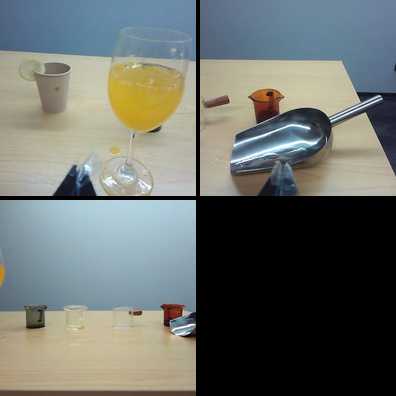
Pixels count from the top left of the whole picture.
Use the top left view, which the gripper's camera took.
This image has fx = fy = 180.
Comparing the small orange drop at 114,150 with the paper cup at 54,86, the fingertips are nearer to the small orange drop.
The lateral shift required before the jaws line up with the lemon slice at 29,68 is 4.7 inches to the left.
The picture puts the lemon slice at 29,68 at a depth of 13.8 inches.
